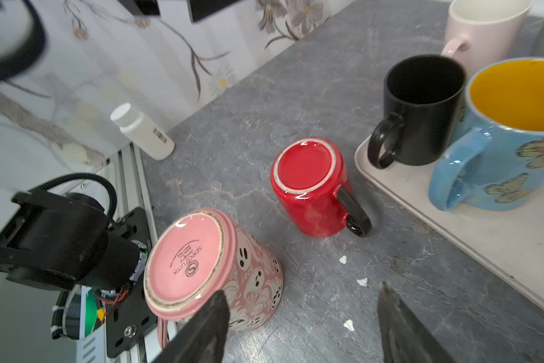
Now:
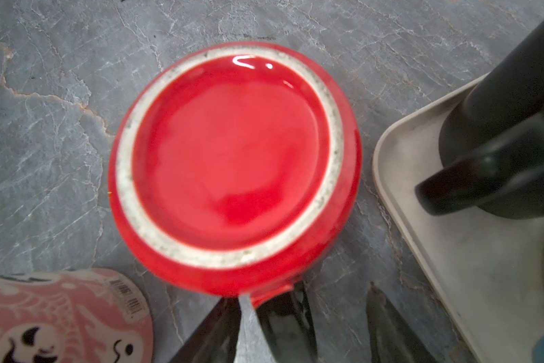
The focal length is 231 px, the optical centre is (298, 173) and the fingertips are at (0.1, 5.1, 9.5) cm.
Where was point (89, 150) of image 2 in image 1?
[228, 206]
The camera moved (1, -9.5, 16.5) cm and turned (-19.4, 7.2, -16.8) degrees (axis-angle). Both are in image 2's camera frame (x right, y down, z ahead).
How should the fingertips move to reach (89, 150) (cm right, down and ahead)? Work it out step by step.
In image 1: (228, 206)
Lens distortion: small
With the camera's turn undone = (228, 206) rotated by (19.4, -7.2, 16.8) degrees = (198, 100)
Parallax in x = 198 − 89 = 109 px
Pixels from centre = 198 − 298 = -100 px
Depth = (focal length × move right − pixels from centre × move ahead) ÷ parallax = (231 × 1 − (-100) × 16.5) ÷ 109 = (231 − (-1650)) ÷ 109 = 1881 ÷ 109 = 17.3 cm
Right of the camera ≈ -15.8 cm
Down from the camera ≈ -1.6 cm
From the fingertips = (right, down, depth) − fingertips = (-15.8, -1.6, 17.3) − (0.1, 5.1, 9.5) = (-15.9, -6.7, 7.8) cm
Is that point where the fingertips would close? no
